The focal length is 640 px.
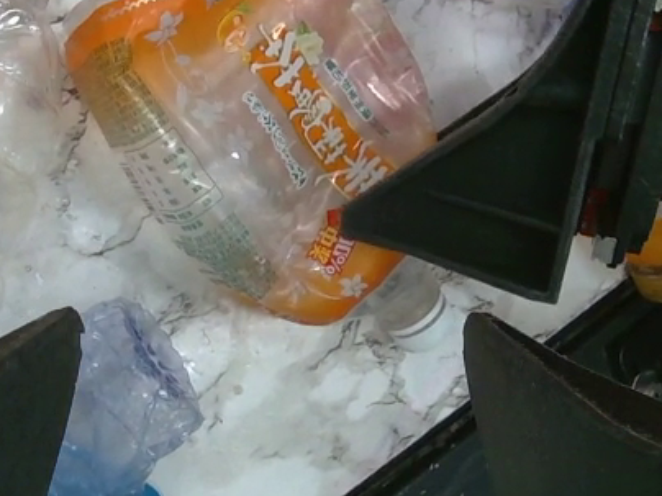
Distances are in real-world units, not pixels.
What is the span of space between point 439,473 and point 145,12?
25.1 centimetres

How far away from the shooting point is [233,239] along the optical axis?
0.223 m

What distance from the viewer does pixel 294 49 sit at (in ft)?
0.775

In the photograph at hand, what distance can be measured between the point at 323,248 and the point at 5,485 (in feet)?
0.491

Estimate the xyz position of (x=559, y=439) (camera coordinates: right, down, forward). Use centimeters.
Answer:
(3.4, 2.9, 9.7)

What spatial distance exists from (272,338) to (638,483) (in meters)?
0.213

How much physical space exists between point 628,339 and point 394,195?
0.231 metres

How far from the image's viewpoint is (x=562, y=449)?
0.096 metres

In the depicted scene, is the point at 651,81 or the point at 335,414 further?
the point at 335,414

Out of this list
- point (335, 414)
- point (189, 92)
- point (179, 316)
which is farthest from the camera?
point (335, 414)

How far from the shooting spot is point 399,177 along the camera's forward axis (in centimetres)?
21.8

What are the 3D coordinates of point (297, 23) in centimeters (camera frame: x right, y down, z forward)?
(-1.3, -8.2, 23.5)

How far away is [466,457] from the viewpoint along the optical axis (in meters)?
0.330

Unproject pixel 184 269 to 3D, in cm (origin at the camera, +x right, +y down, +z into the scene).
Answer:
(-6.0, 0.9, 26.1)

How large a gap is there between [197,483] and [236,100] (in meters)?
0.155

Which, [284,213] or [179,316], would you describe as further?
[179,316]

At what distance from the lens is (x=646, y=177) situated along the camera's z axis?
194 millimetres

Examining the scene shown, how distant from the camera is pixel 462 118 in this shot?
0.307 meters

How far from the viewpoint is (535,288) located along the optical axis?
20.7 centimetres

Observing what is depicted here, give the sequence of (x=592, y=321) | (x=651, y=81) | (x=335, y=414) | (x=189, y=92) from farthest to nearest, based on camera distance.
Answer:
(x=592, y=321)
(x=335, y=414)
(x=189, y=92)
(x=651, y=81)

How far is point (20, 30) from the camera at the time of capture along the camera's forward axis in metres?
0.218

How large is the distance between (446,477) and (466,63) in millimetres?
211

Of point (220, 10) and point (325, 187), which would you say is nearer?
point (220, 10)
